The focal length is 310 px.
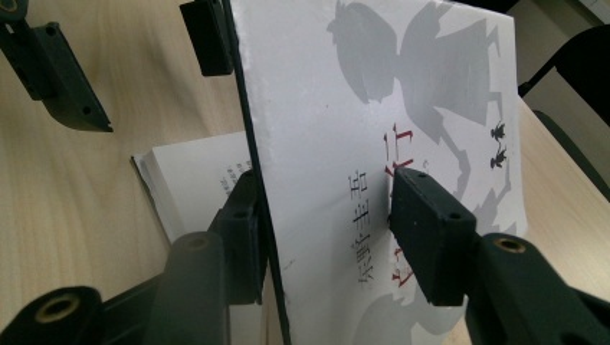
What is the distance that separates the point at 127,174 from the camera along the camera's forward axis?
6.30 inches

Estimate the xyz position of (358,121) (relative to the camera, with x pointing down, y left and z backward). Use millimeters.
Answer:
(-15, -16, -93)

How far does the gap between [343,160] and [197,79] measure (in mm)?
161

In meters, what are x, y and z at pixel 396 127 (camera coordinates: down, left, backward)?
(-0.016, -0.032, -0.110)

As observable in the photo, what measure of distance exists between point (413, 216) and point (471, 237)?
17mm

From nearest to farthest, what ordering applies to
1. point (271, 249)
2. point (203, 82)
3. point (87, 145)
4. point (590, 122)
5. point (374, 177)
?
point (271, 249), point (374, 177), point (87, 145), point (203, 82), point (590, 122)

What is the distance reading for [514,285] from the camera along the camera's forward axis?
0.182ft

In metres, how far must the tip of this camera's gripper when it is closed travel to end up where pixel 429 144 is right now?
0.05

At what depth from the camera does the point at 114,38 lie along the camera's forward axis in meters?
0.20

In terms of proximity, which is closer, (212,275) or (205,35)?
(212,275)

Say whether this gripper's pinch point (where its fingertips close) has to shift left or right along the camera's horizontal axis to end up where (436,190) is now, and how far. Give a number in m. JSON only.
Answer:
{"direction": "right", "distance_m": 0.027}

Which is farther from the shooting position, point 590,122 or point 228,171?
point 590,122

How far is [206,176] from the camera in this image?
0.588ft

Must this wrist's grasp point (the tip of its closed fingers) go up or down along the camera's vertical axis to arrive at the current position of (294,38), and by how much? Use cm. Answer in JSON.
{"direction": "up", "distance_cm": 3.9}

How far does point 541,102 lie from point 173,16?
1.46 meters

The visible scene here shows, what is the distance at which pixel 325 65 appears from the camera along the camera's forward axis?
83 millimetres

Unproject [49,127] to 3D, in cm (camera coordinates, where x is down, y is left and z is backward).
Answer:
(-2.3, 12.8, -15.6)

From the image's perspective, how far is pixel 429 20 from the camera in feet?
0.41

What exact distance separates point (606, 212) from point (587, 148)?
1.10 metres

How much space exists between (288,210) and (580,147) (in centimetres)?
154.3

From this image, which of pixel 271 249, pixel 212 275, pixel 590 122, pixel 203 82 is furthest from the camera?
pixel 590 122

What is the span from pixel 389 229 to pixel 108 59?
193mm

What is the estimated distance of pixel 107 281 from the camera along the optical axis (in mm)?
133

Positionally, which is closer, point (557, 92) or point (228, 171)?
point (228, 171)

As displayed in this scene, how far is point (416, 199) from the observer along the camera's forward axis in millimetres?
83

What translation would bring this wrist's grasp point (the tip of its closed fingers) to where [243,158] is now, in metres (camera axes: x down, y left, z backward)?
(-0.015, 0.047, -0.084)

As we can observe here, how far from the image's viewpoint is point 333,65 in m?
0.09
